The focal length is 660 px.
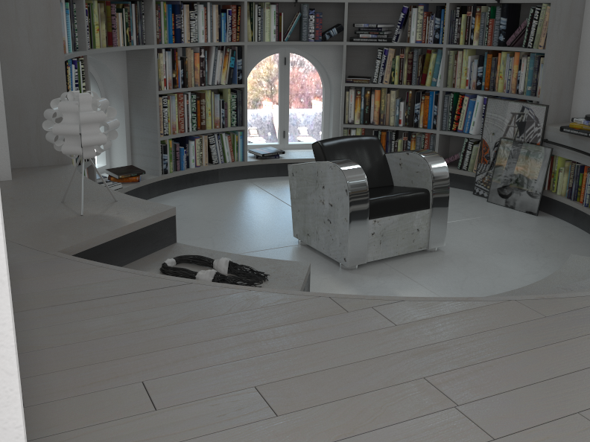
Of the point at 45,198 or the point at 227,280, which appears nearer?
the point at 227,280

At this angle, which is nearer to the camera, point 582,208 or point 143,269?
point 143,269

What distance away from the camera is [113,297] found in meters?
2.08

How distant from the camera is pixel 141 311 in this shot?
6.51 feet

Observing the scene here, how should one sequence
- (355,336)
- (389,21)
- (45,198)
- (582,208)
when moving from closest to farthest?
(355,336)
(45,198)
(582,208)
(389,21)

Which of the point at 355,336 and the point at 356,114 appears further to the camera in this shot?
the point at 356,114

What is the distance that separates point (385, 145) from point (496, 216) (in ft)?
4.80

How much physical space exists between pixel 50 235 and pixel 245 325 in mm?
1114

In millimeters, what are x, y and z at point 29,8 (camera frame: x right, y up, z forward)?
(-1429, 1144, 3457)

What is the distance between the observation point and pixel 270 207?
541 centimetres

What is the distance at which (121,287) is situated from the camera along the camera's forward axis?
2145mm

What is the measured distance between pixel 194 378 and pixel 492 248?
3377 millimetres

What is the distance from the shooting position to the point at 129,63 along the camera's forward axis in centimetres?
551

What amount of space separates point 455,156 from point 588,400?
4.66m

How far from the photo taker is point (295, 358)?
1747 millimetres

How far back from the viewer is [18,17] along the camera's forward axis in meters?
3.45

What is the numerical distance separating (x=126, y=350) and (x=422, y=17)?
4960 millimetres

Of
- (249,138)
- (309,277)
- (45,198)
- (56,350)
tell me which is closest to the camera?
(56,350)

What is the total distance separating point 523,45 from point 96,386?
189 inches

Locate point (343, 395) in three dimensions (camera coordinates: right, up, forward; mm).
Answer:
(115, -413, 1589)

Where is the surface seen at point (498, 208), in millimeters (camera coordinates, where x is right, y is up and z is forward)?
(1675, 103, 5508)

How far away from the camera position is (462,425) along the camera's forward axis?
58.8 inches

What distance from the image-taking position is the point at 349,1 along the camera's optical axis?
596cm
